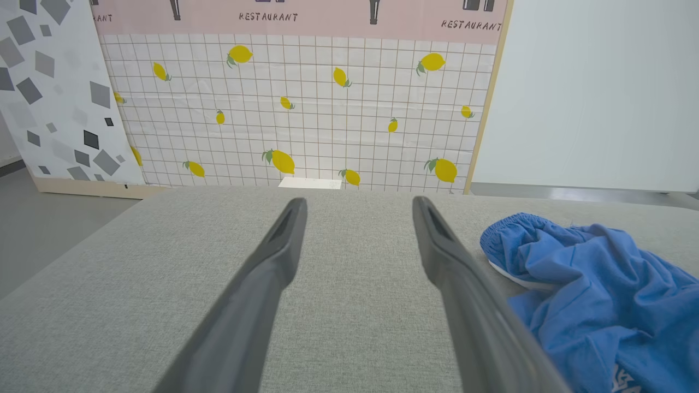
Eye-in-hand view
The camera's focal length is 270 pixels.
[request] For my lab report, what is the width of the lemon-print sheet? (in millimetres)
[reply] 454 mm.
[request] Measure longest side of the lemon-print sheet. (in millimetres)
[reply] 1228 mm.
